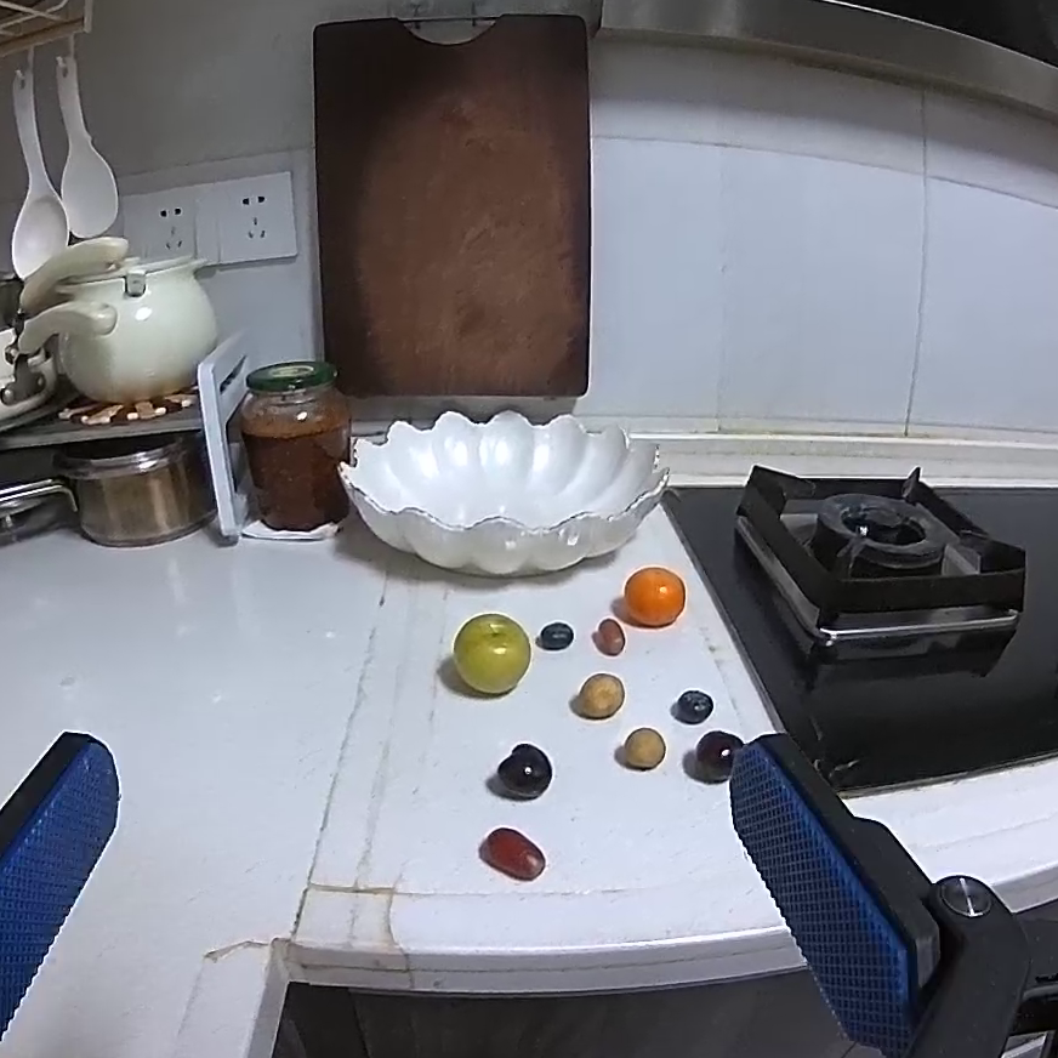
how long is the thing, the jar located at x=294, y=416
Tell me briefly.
It comes to about 15.5 centimetres.
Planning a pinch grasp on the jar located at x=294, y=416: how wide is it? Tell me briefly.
roughly 9.4 centimetres
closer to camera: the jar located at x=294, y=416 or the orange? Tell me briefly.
The orange is in front.
